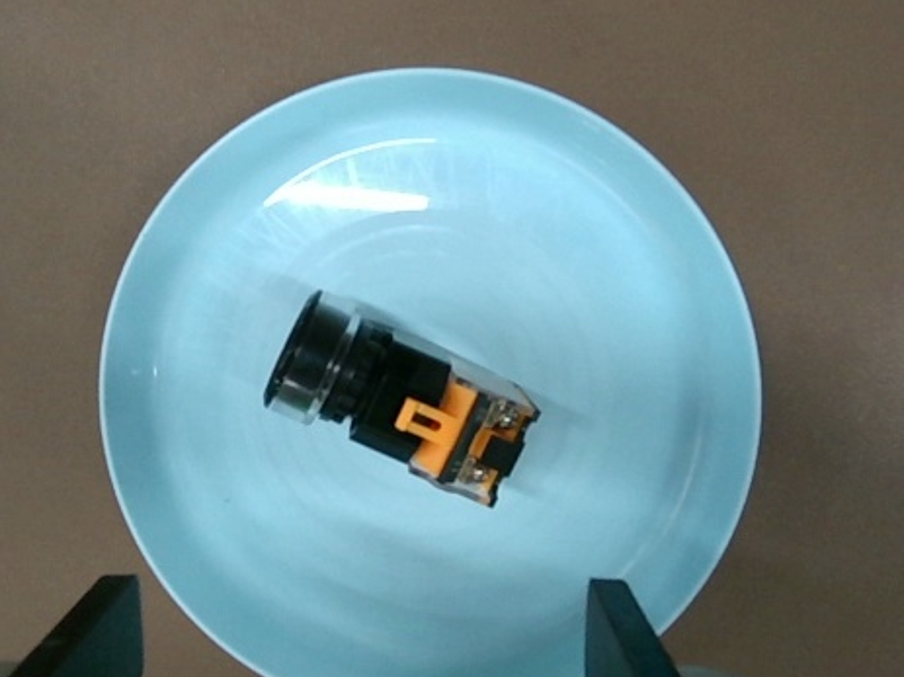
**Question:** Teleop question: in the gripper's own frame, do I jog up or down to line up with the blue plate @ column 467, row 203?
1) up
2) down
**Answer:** 1) up

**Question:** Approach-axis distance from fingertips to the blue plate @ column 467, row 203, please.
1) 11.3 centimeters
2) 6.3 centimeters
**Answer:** 2) 6.3 centimeters

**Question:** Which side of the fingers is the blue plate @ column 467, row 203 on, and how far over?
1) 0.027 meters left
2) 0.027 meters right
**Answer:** 2) 0.027 meters right

